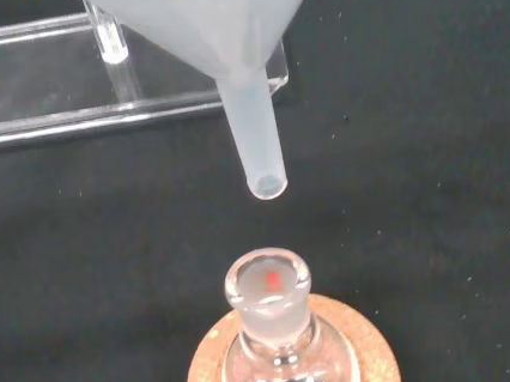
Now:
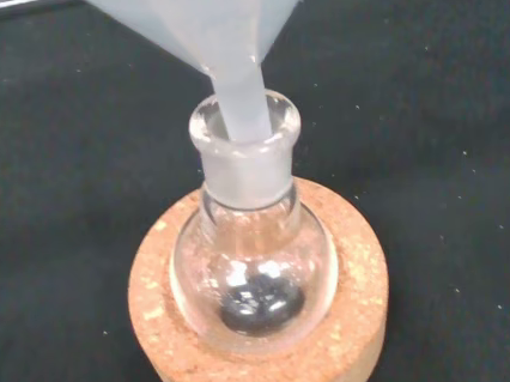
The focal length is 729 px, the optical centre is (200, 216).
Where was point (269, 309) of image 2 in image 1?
out of view
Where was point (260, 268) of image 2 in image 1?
[295, 376]
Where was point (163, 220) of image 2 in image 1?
[215, 329]
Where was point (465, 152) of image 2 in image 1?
[470, 278]
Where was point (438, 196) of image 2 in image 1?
[447, 316]
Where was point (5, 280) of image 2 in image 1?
[78, 370]
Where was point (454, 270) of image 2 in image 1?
[458, 381]
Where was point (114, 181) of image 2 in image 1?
[171, 286]
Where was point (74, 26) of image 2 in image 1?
[139, 149]
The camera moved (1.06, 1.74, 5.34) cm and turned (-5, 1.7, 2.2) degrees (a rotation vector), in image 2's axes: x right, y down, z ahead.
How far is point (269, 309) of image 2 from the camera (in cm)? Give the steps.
Match in image 1: out of view, so can't triangulate
Estimated depth: about 20.8 cm
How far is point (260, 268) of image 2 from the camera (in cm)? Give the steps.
Match in image 1: (295, 376)
Lens distortion: small
Corrected for the turn = (295, 376) rotated by (5, -1.7, -2.2) degrees = (277, 307)
Parallax in y = 307 - 268 = 39 px
Pixels from centre = 307 - 216 = 91 px
Depth = (focal length * move down - pixels from centre * move ahead) / parallax = (729 * 1.74 - 91 * 5.34) / 39 = (1268.46 - 485.94) / 39 = 782.52 / 39 = 20.1 cm
